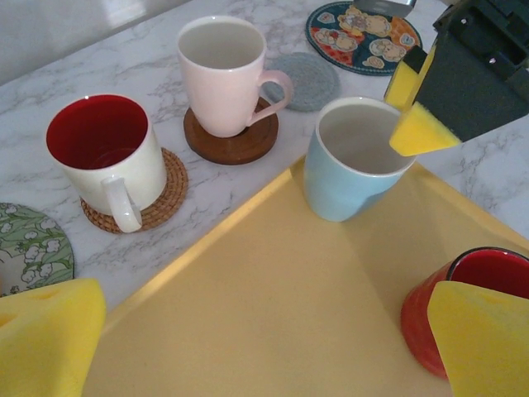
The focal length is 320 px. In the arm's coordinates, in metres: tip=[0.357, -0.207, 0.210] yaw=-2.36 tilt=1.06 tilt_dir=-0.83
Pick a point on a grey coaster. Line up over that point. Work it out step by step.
Grey coaster: pixel (308, 80)
Where the gripper would land: (248, 358)
Error right in the picture ≈ 0.066 m
Error up in the picture ≈ 0.330 m
Picture right, in the arm's axes = (cos(yaw), sin(yaw)) = (cos(-2.36), sin(-2.36)) = (-0.710, -0.704)
Picture up, in the arm's axes = (-sin(yaw), cos(yaw)) = (0.704, -0.710)
Move = error right · picture right + error up · picture up = 0.066 · (-0.710, -0.704) + 0.330 · (0.704, -0.710) = (0.185, -0.281) m
Goal = tip + move = (0.357, -0.207) + (0.185, -0.281) = (0.542, -0.488) m
Distance to move = √(0.185² + (-0.281)²) = 0.336 m
Lined up already (within 0.02 m)? 0.336 ≥ 0.02, so no
